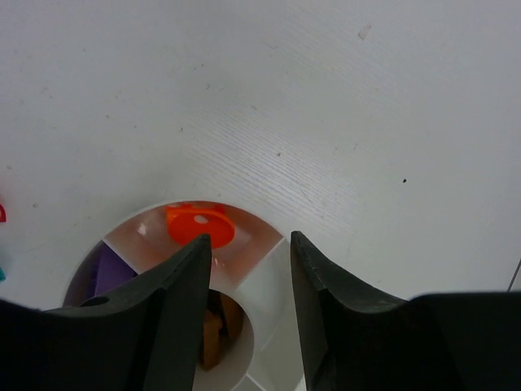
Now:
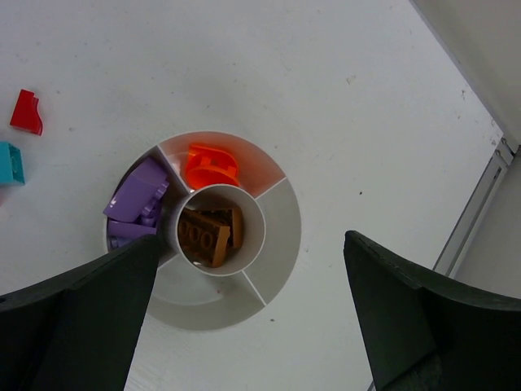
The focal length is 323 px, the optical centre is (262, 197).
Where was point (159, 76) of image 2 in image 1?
[116, 112]
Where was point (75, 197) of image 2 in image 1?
[60, 278]
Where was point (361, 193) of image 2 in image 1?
[405, 181]
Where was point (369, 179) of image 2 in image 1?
[415, 161]
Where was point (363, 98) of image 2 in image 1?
[388, 53]
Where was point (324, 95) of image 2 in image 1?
[332, 67]
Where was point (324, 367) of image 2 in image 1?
out of view
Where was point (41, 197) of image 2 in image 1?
[26, 287]
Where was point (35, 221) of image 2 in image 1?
hidden
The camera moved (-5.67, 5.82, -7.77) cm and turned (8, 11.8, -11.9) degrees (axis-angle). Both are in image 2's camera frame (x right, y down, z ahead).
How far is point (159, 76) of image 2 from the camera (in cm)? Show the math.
Same point in image 1: (116, 112)
Lens distortion: small
With the camera's turn undone = (116, 112) rotated by (-8, -11.8, 11.9) degrees = (53, 114)
Parallax in x = 53 - 159 = -106 px
Pixels from centre = 53 - 262 = -209 px
Depth = (focal length · move right - pixels from centre · move ahead) / parallax = (323 · (-5.67) - (-209) · (-7.77)) / (-106) = (-1831.41 - 1623.93) / (-106) = -3455.34 / (-106) = 32.6 cm
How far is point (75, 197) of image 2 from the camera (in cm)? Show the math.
Same point in image 1: (60, 278)
Lens distortion: small
With the camera's turn undone = (60, 278) rotated by (-8, -11.8, 11.9) degrees = (-81, 285)
Parallax in x = -81 - 75 = -156 px
Pixels from centre = -81 - 262 = -343 px
Depth = (focal length · move right - pixels from centre · move ahead) / parallax = (323 · (-5.67) - (-343) · (-7.77)) / (-156) = (-1831.41 - 2665.11) / (-156) = -4496.52 / (-156) = 28.8 cm
